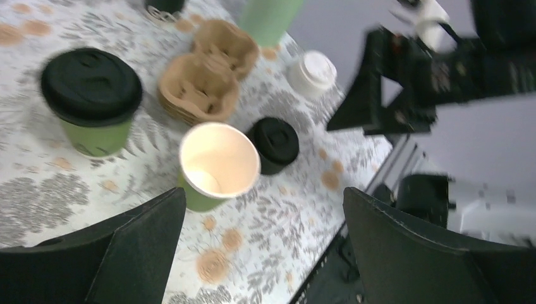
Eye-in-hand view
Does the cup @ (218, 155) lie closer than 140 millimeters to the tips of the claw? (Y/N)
N
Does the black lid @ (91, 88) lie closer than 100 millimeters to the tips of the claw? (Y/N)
N
